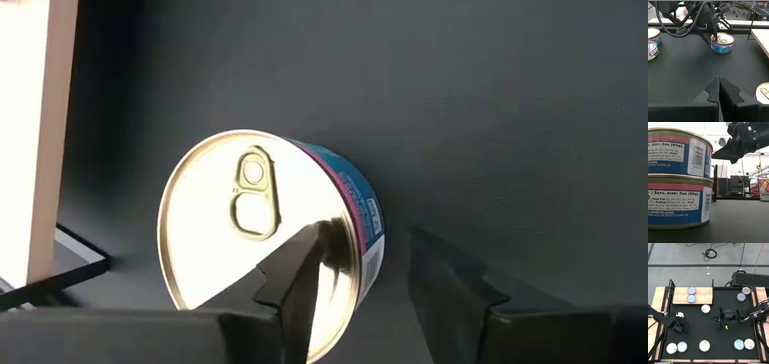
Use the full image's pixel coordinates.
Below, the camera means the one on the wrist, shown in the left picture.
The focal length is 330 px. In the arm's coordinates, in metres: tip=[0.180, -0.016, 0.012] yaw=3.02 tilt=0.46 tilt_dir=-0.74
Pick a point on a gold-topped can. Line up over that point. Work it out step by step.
Gold-topped can: pixel (258, 216)
Going straight down, the gripper lands at: (357, 241)
Error right in the picture ≈ -0.033 m
Error up in the picture ≈ 0.008 m
Picture right, in the arm's axes = (cos(yaw), sin(yaw)) = (cos(3.02), sin(3.02)) = (-0.993, 0.121)
Picture up, in the arm's axes = (-sin(yaw), cos(yaw)) = (-0.121, -0.993)
Move = error right × picture right + error up × picture up = -0.033 × (-0.993, 0.121) + 0.008 × (-0.121, -0.993) = (0.032, -0.012) m
New position = tip + move = (0.180, -0.016) + (0.032, -0.012) = (0.212, -0.028) m
Length of the move = √(0.032² + (-0.012)²) = 0.034 m
Lined up before moving (within 0.02 m)? 0.034 ≥ 0.02, so no
